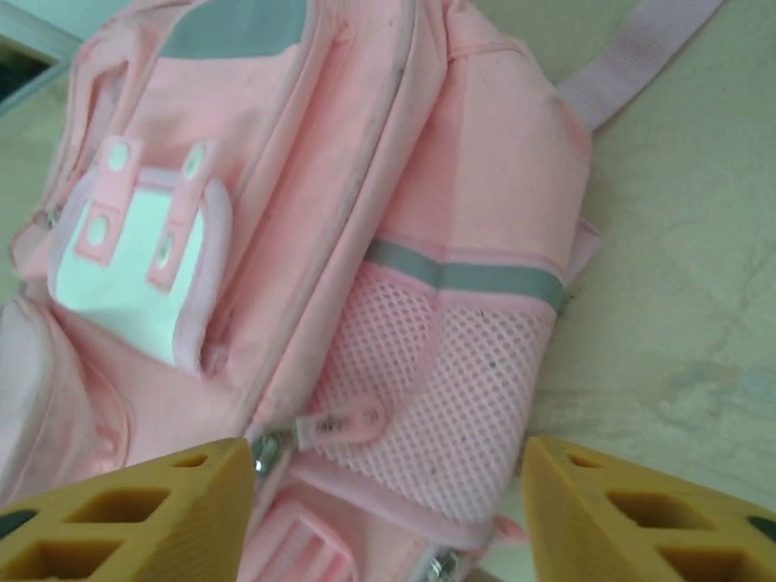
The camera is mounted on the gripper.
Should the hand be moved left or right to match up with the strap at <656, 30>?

right

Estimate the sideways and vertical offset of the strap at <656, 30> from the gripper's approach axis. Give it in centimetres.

right by 10.6 and up by 8.4

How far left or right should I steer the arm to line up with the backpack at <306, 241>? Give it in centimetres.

left by 2.9

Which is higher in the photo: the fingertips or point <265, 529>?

the fingertips

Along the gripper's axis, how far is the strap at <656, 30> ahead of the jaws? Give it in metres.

0.148

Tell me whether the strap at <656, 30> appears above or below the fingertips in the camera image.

above

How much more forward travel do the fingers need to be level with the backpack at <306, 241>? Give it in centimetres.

8.0

